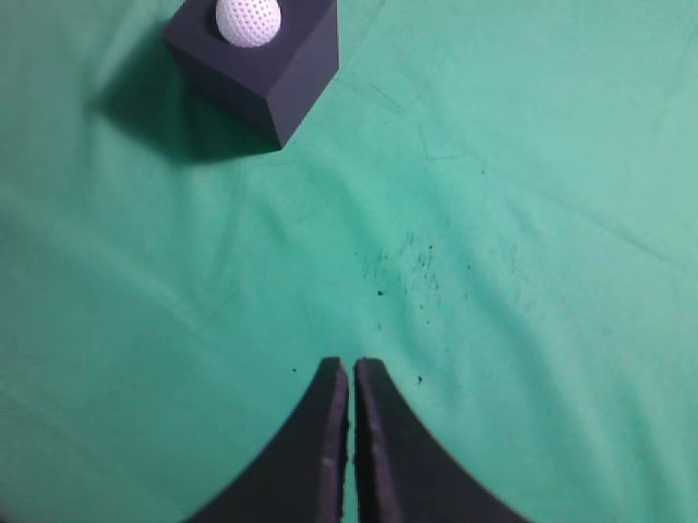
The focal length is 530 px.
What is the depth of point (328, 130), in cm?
41.7
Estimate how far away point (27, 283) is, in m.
0.392
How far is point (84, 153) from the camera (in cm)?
41.4
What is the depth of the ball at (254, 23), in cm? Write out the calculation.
Physical size ~ 3.9 cm
Edges: (217, 23), (280, 23)
Size in the image = 280 - 217 = 63 px
Depth = focal length * physical size / size in the image = 530 * 3.9 / 63 = 32.8 cm
